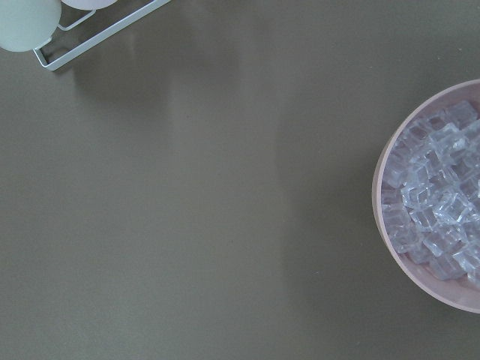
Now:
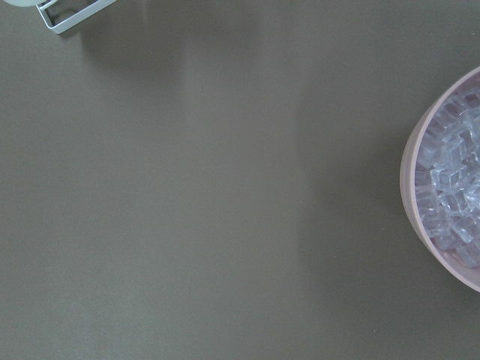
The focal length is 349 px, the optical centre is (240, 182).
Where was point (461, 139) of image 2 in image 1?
[427, 159]
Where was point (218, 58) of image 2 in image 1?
[201, 88]
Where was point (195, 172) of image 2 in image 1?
[182, 195]
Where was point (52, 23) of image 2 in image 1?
[47, 61]
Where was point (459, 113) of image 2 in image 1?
[424, 135]
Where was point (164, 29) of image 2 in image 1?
[150, 64]
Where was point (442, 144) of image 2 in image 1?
[409, 164]
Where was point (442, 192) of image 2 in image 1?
[412, 209]
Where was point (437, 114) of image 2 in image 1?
[404, 137]
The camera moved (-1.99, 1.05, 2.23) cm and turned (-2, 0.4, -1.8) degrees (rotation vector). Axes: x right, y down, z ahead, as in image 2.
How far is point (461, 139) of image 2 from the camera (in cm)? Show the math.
Same point in image 1: (427, 159)
Lens distortion: small
Corrected for the turn = (427, 159) rotated by (2, -0.4, 1.8) degrees = (425, 153)
Shift in x = 425 - 461 = -36 px
Pixels from centre = 425 - 240 = 185 px
Depth = (focal length * move right - pixels from centre * move ahead) / shift = (349 * (-1.99) - 185 * 2.23) / (-36) = (-694.51 - 412.55) / (-36) = -1107.06 / (-36) = 30.8 cm
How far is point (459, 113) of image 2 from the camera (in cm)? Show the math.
Same point in image 1: (424, 135)
Lens distortion: small
Corrected for the turn = (424, 135) rotated by (2, -0.4, 1.8) degrees = (423, 129)
Shift in x = 423 - 459 = -36 px
Pixels from centre = 423 - 240 = 183 px
Depth = (focal length * move right - pixels from centre * move ahead) / shift = (349 * (-1.99) - 183 * 2.23) / (-36) = (-694.51 - 408.09) / (-36) = -1102.6 / (-36) = 30.6 cm
